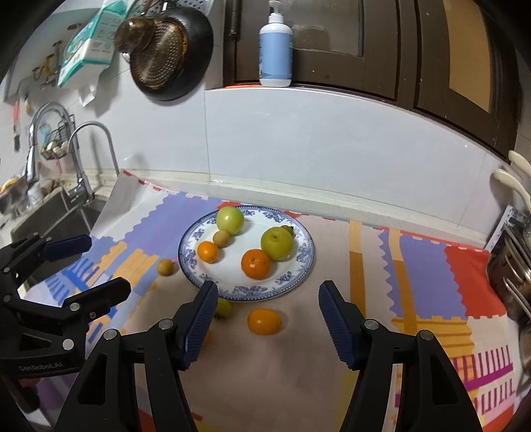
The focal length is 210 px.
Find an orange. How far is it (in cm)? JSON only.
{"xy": [255, 260], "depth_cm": 26.8}
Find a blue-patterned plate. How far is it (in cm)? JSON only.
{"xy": [286, 273], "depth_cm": 28.6}
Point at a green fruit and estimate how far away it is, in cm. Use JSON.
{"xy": [275, 242], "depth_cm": 28.7}
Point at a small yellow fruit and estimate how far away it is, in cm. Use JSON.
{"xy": [220, 239], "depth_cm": 32.0}
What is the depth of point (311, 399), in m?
0.153
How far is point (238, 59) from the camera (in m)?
0.321
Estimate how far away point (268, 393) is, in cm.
16.0
